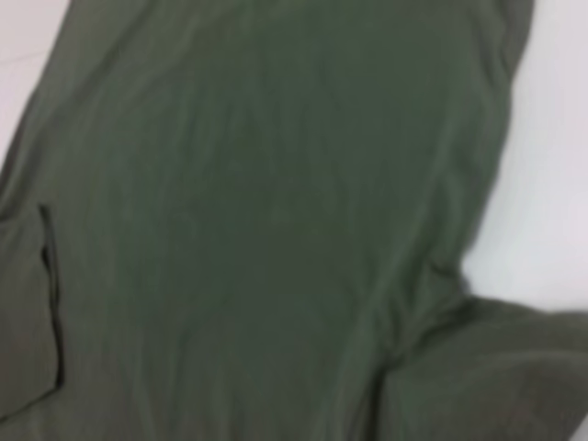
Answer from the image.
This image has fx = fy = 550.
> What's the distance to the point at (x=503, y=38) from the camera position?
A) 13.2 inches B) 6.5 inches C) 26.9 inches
A)
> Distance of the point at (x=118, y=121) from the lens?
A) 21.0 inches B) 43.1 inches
A)
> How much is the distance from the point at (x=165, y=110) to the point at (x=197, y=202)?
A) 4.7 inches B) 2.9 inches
A)
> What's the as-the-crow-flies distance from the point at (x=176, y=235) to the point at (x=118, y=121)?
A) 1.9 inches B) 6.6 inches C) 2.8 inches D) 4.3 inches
B)
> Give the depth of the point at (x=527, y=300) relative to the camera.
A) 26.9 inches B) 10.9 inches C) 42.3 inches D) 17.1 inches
B)
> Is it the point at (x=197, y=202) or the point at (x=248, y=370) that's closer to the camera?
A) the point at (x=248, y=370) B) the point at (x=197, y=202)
A)
